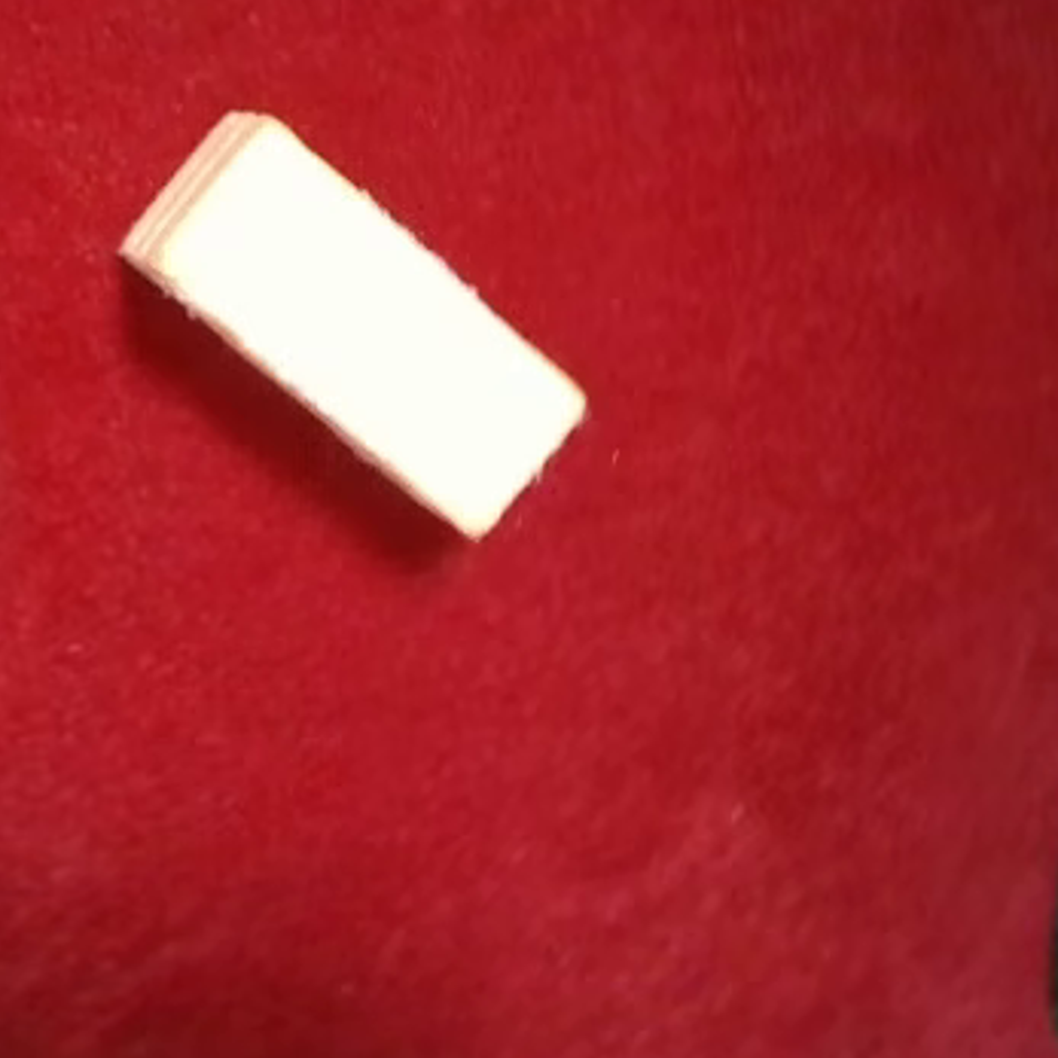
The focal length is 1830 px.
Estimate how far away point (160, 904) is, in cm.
30.0
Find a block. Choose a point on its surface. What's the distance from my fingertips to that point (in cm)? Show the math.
Where the fingertips would meet: at (407, 879), depth: about 12.0 cm
Block: at (263, 242), depth: about 25.1 cm
Ahead = object depth - fingertip depth = 25.1 - 12.0 = 13.1 cm
Right of the fingertips: about -1.5 cm
Down from the fingertips: about -5.3 cm
Total distance = sqrt(ahead^2 + right^2 + down^2) = sqrt(13.1^2 + (-1.5)^2 + (-5.3)^2) = 14.2 cm
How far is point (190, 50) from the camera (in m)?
0.28
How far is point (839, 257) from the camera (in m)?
0.31
